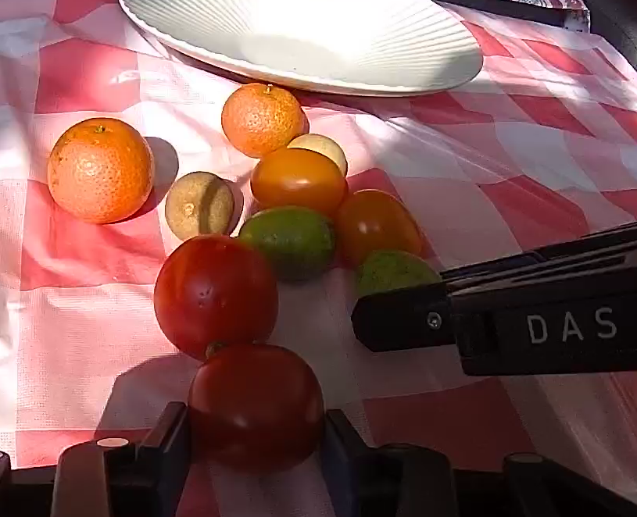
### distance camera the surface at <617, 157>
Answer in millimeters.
Roughly 371 millimeters.

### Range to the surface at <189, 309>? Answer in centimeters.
Maybe 16.4 centimeters.

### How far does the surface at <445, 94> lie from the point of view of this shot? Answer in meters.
The depth is 0.367 meters.

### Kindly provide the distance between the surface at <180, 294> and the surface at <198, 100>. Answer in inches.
My estimate is 5.8 inches.

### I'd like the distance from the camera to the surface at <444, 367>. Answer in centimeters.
Estimated at 20.1 centimeters.

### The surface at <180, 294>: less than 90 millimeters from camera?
no

